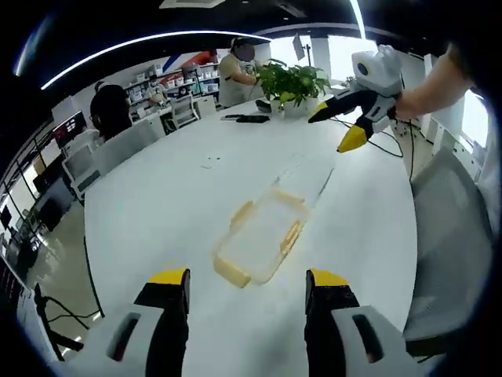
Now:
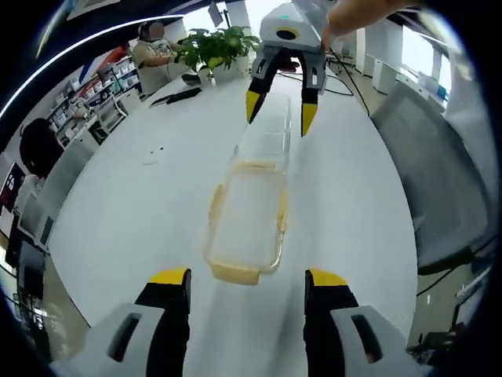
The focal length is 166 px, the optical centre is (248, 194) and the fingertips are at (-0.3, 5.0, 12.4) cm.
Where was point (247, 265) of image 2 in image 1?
[242, 268]
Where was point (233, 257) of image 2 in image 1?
[235, 260]
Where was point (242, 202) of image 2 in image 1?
[263, 221]
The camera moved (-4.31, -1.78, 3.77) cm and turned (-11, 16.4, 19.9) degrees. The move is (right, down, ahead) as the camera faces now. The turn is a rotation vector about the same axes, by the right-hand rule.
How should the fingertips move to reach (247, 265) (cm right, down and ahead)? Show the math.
Same point in image 1: (242, 268)
Lens distortion: too large to triangulate
Estimated depth ≈ 20.9 cm
Right of the camera ≈ -0.1 cm
Down from the camera ≈ 9.6 cm
From the fingertips = (right, down, depth) − fingertips = (-0.1, 9.6, 20.9) − (-0.3, 5.0, 12.4) = (0.2, 4.6, 8.5) cm
Between the fingers? no
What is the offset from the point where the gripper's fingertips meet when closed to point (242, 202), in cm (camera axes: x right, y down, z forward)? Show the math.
Same point in image 1: (263, 221)
Lens distortion: small
Corrected for the turn = (263, 221) rotated by (11, -16.4, -19.9) degrees = (219, 191)
Disparity in x = 219 − 242 = -23 px
Pixels from centre = 219 − 248 = -29 px
Depth = (focal length × move right − pixels from centre × move ahead) / disparity = (166 × (-4.31) − (-29) × 3.77) / (-23) = (-715.46 − (-109.33)) / (-23) = -606.13 / (-23) = 26.4 cm
Right of the camera = (x − centre x) × depth / focal length = (242 − 248) × 26.4 / 166 = -1.0 cm
Down from the camera = (y − centre y) × depth / focal length = (202 − 194) × 26.4 / 166 = 1.3 cm
From the fingertips = (right, down, depth) − fingertips = (-1.0, 1.3, 26.4) − (-0.3, 5.0, 12.4) = (-0.7, -3.7, 14.0) cm
Between the fingers? no
